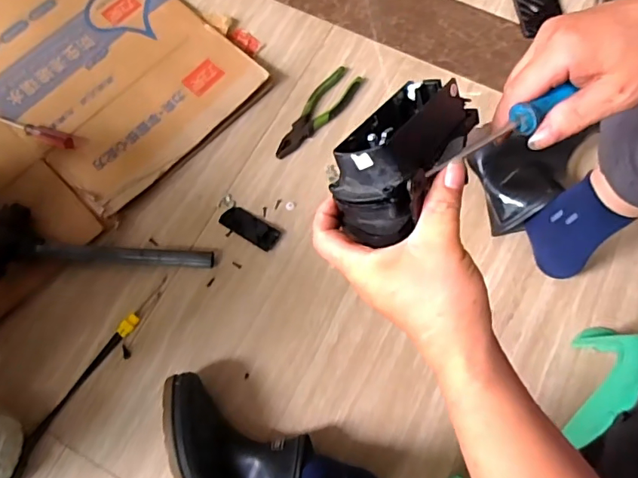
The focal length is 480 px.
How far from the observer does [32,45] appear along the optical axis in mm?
856

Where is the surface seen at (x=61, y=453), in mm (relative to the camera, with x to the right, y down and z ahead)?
(-362, 302, 674)

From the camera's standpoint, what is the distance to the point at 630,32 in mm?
297

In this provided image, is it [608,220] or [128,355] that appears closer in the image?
[608,220]

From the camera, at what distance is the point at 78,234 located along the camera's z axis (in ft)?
2.438

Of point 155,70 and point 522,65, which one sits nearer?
point 522,65

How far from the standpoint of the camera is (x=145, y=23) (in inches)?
33.93

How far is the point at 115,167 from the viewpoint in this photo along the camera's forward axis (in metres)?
0.782

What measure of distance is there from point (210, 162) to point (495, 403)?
2.053 ft

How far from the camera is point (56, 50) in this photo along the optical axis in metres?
0.849

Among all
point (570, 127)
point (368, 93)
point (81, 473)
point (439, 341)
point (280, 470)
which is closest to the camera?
point (439, 341)

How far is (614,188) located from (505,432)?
17.18 inches

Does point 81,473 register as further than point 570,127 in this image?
Yes

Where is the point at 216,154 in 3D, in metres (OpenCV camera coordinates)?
(-0.169, -0.140, 0.789)

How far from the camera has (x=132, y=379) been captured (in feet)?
2.284

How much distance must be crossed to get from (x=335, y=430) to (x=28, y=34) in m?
0.858

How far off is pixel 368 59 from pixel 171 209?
0.433 m

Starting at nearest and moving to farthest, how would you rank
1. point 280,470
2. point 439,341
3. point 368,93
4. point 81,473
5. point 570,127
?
point 439,341 < point 570,127 < point 280,470 < point 81,473 < point 368,93

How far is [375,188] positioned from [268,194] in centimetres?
49.5

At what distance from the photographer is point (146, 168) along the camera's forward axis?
0.781 metres

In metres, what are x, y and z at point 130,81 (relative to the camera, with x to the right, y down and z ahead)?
(-0.329, -0.275, 0.833)

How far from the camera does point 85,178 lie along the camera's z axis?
0.775 meters

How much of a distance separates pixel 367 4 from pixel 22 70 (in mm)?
631
